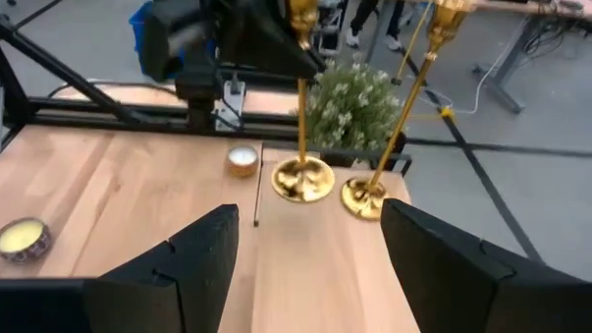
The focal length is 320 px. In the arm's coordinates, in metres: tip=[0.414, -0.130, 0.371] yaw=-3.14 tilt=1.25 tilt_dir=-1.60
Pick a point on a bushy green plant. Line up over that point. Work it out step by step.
Bushy green plant: pixel (352, 103)
Spot straight below the gripper: below the picture
Offset right in the picture ≈ 0.120 m
Offset up in the picture ≈ 0.368 m
Picture right, in the arm's axes = (cos(yaw), sin(yaw)) = (cos(-3.14), sin(-3.14)) = (-1.000, -0.002)
Picture up, in the arm's axes = (-sin(yaw), cos(yaw)) = (0.002, -1.000)
Move = offset right · picture right + offset up · picture up = 0.120 · (-1.000, -0.002) + 0.368 · (0.002, -1.000) = (-0.119, -0.368) m
Goal = tip + move = (0.414, -0.130) + (-0.119, -0.368) = (0.295, -0.498) m
Distance to move = √((-0.119)² + (-0.368)²) = 0.387 m
Lined up to begin with (within 0.02 m)? 0.387 ≥ 0.02, so no
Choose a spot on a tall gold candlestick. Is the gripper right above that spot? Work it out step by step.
Tall gold candlestick: pixel (363, 192)
Spot straight below the gripper: below the picture
Offset right in the picture ≈ 0.117 m
Offset up in the picture ≈ 0.213 m
Picture right, in the arm's axes = (cos(yaw), sin(yaw)) = (cos(-3.14), sin(-3.14)) = (-1.000, -0.002)
Picture up, in the arm's axes = (-sin(yaw), cos(yaw)) = (0.002, -1.000)
Move = offset right · picture right + offset up · picture up = 0.117 · (-1.000, -0.002) + 0.213 · (0.002, -1.000) = (-0.117, -0.213) m
Goal = tip + move = (0.414, -0.130) + (-0.117, -0.213) = (0.297, -0.343) m
Distance to move = √((-0.117)² + (-0.213)²) = 0.243 m
Lined up (within 0.02 m)? 0.243 ≥ 0.02, so no
